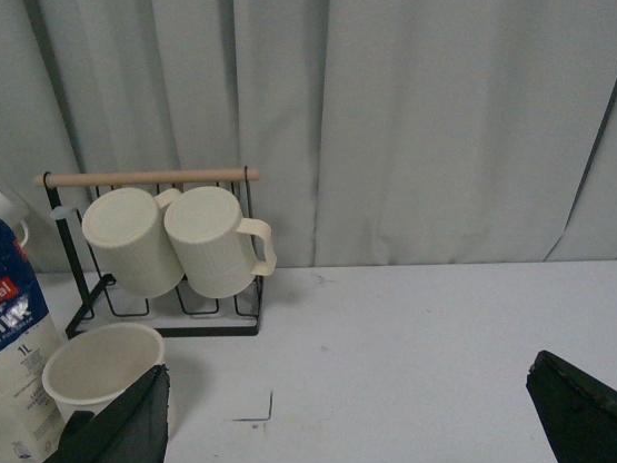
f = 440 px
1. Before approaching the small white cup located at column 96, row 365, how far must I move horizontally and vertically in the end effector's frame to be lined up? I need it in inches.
Aligning the claw with the small white cup located at column 96, row 365 in the gripper's frame takes 7.6 inches to the left and 8.4 inches down.
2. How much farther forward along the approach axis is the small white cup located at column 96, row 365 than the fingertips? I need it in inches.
The small white cup located at column 96, row 365 is 9.1 inches ahead.
